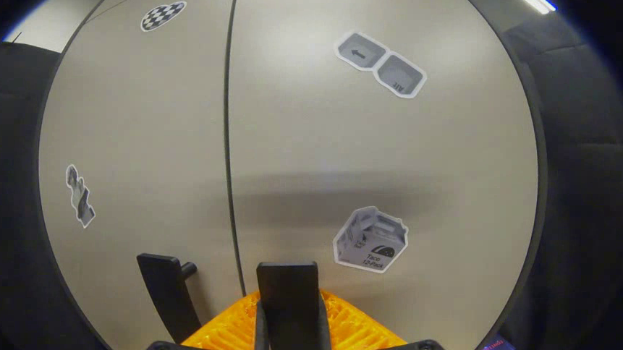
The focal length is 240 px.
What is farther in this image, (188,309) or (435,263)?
(435,263)

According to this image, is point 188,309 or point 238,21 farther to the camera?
point 238,21

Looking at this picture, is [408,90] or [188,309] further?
[408,90]

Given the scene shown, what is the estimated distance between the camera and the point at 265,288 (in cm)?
10.2

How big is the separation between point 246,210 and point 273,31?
0.468ft

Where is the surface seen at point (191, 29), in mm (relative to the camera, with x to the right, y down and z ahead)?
(-92, -137, 134)

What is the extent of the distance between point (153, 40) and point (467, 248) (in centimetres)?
31.7

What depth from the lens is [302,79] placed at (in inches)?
5.38

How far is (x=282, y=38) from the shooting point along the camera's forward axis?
13.6 centimetres

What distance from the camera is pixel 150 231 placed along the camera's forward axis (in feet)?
0.440

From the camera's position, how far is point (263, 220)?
137 millimetres

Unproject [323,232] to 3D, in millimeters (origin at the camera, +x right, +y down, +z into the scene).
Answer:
(7, 39, 137)

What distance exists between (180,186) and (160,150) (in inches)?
1.31

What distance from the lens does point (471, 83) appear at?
138 mm

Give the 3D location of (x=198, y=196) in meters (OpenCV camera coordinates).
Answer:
(-0.072, 0.015, 0.135)

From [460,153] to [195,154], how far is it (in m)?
0.177

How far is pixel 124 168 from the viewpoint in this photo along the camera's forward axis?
13.3 cm

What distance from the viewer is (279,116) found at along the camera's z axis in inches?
5.37

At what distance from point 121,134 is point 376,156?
0.187 metres

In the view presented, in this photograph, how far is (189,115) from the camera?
0.135m

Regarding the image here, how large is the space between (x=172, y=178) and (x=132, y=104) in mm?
81
